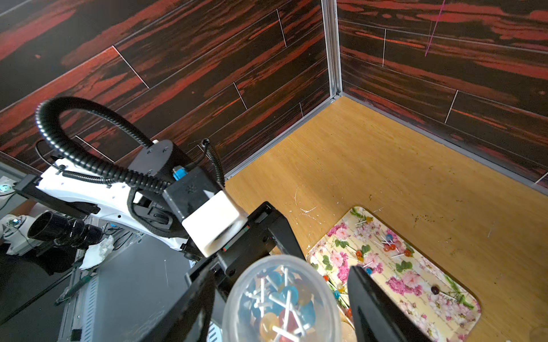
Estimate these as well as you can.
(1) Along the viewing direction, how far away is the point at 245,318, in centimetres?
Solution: 9.1cm.
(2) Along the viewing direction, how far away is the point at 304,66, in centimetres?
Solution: 77.4cm.
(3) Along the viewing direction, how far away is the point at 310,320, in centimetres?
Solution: 9.3cm.
